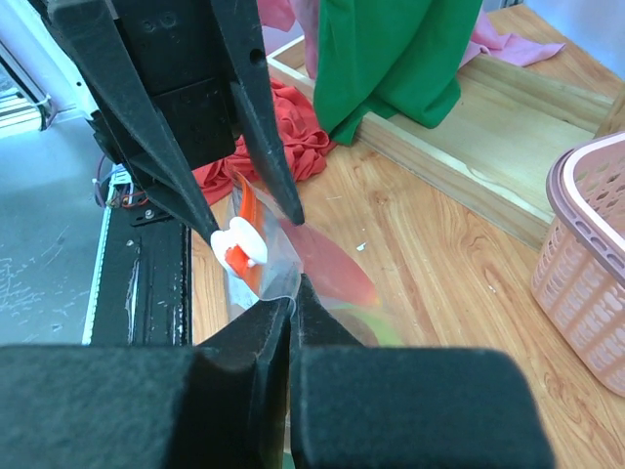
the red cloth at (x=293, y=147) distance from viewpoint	55 centimetres
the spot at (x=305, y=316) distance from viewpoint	10 centimetres
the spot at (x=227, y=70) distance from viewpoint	18 centimetres
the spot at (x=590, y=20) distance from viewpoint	65 centimetres
